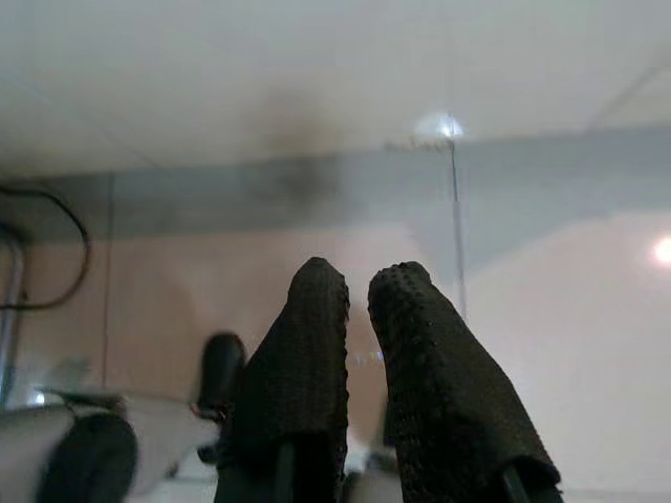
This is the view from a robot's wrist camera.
What's the spatial distance between point (251, 67) and point (94, 420)?
A) 31.2 centimeters B) 65.4 centimeters
A

Tell which is farther away: point (566, 244) or point (328, 69).
A) point (328, 69) B) point (566, 244)
B

If you measured straight from point (566, 244) to point (154, 90) with a ruler, what would you get?
A) 57.1 centimeters B) 34.1 centimeters
A

